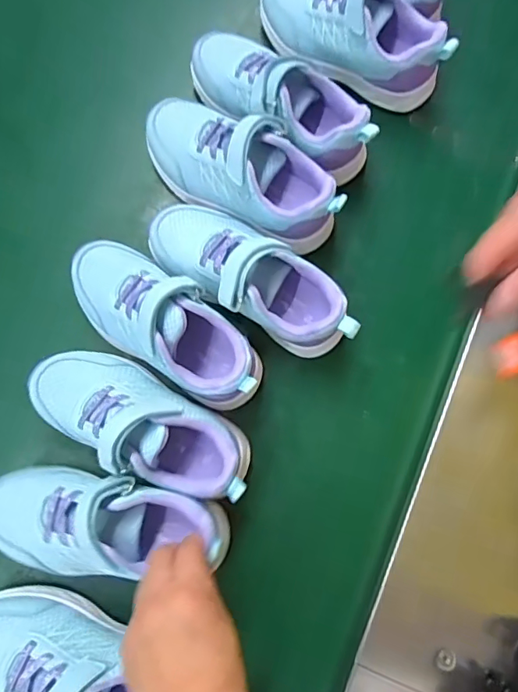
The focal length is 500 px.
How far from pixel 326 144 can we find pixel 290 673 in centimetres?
43.3

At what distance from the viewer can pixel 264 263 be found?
1.277 feet

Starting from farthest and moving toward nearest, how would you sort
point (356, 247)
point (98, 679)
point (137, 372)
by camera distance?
point (356, 247) > point (137, 372) > point (98, 679)

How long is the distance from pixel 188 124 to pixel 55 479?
1.048 ft

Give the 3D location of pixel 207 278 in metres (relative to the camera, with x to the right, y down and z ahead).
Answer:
(-0.043, -0.056, 0.410)

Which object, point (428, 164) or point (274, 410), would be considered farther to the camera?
point (428, 164)

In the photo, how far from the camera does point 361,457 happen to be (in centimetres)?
45.1

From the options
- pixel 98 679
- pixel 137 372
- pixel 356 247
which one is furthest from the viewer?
pixel 356 247

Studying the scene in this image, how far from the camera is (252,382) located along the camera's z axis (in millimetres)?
370

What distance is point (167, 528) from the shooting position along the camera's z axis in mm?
403

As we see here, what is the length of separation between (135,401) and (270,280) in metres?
0.142

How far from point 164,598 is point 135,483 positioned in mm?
98

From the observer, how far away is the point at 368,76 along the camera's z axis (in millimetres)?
468

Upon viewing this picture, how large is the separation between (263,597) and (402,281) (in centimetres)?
30.6

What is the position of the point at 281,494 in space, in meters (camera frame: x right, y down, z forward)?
(0.020, 0.132, 0.443)

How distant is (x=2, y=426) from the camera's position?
484mm

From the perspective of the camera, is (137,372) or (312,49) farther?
(312,49)

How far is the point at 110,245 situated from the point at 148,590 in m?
0.270

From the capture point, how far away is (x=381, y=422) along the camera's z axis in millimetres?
449

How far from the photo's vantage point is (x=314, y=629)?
16.34 inches

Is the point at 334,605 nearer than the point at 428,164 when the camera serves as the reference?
Yes

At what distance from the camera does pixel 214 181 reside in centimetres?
43.4

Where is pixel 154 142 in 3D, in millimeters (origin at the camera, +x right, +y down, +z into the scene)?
(-93, -182, 445)
